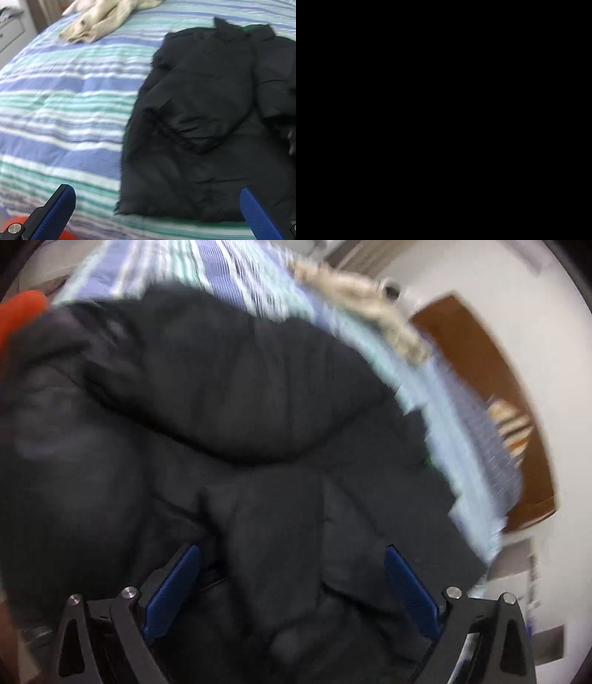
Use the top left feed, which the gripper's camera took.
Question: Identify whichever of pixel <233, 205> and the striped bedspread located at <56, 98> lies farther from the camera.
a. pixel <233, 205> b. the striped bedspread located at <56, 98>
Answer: b.

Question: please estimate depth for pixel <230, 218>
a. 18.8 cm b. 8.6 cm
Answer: a.

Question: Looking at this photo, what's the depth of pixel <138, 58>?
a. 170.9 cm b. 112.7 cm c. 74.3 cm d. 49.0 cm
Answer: d.

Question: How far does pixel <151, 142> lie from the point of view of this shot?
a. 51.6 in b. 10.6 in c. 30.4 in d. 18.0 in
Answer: b.

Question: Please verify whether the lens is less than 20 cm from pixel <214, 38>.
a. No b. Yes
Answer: a.

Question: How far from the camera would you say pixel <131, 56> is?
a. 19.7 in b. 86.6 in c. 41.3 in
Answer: a.

